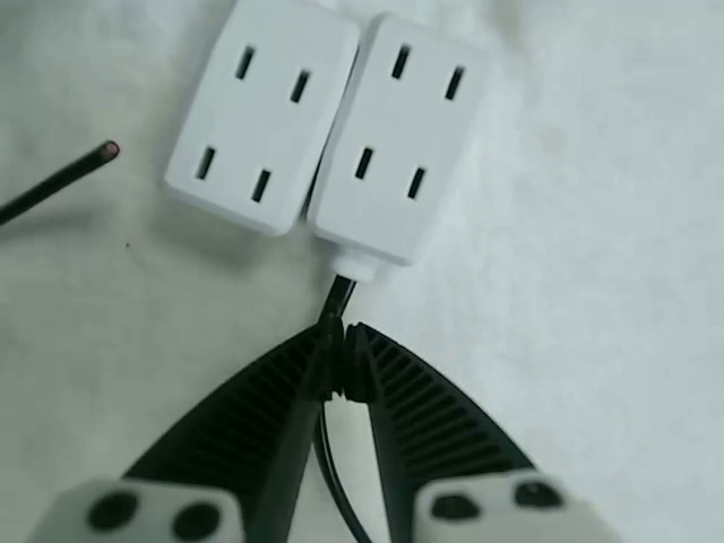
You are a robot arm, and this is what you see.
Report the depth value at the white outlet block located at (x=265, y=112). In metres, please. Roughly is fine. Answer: The white outlet block located at (x=265, y=112) sits about 0.11 metres away.
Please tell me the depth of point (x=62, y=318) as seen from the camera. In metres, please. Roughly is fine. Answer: About 0.13 metres from the camera.
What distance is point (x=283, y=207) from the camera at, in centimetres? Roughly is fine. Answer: Close to 11 centimetres.
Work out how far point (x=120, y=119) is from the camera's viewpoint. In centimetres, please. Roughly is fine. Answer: Somewhere near 12 centimetres.
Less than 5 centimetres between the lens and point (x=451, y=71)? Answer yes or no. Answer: no
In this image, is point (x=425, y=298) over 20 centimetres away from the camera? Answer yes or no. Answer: no
